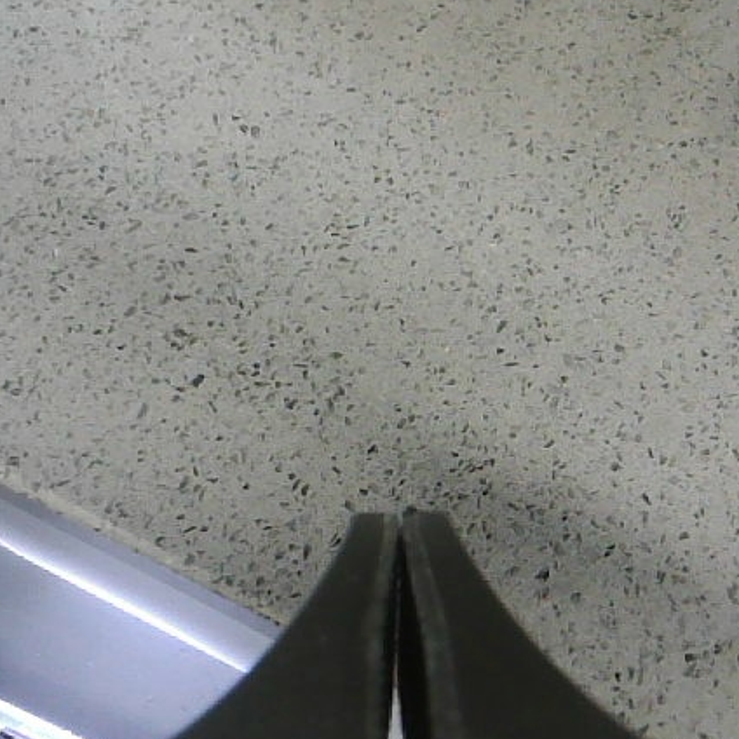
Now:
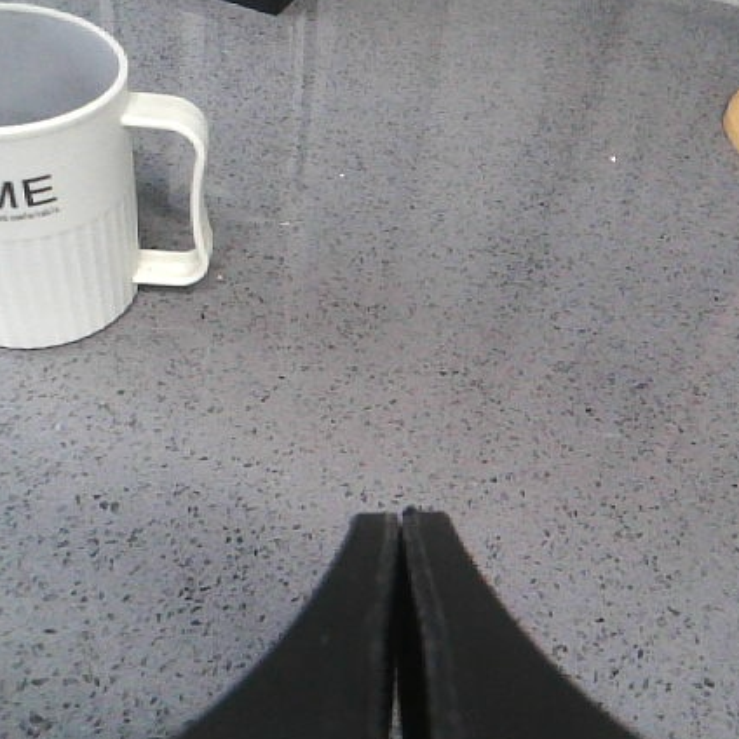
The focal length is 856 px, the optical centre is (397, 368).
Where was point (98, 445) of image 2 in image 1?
[235, 63]
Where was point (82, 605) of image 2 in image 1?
[224, 229]
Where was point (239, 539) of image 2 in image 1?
[389, 180]
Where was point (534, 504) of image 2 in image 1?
[726, 175]
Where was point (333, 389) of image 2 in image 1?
[500, 25]
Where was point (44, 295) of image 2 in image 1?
out of view
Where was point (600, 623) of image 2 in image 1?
out of view
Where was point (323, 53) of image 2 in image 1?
out of view
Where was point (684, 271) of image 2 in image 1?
out of view
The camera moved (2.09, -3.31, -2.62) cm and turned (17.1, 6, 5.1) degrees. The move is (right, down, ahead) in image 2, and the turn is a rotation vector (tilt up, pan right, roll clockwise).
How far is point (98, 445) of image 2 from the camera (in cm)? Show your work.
Same point in image 1: (235, 63)
Lens distortion: small
With the camera's turn undone = (235, 63) rotated by (-17.1, -6, -5.1) degrees = (137, 345)
Parallax in y = 345 - 445 = -100 px
Pixels from centre = 345 - 368 = -23 px
Depth = (focal length * move down - pixels from centre * move ahead) / parallax = (856 * (-3.31) - (-23) * (-2.62)) / (-100) = (-2833.36 - 60.26) / (-100) = -2893.62 / (-100) = 28.9 cm
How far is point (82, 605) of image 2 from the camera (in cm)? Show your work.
Same point in image 1: (224, 229)
Lens distortion: small
With the camera's turn undone = (224, 229) rotated by (-17.1, -6, -5.1) degrees = (127, 507)
Parallax in y = 507 - 605 = -98 px
Pixels from centre = 507 - 368 = 139 px
Depth = (focal length * move down - pixels from centre * move ahead) / parallax = (856 * (-3.31) - 139 * (-2.62)) / (-98) = (-2833.36 - (-364.18)) / (-98) = -2469.18 / (-98) = 25.2 cm
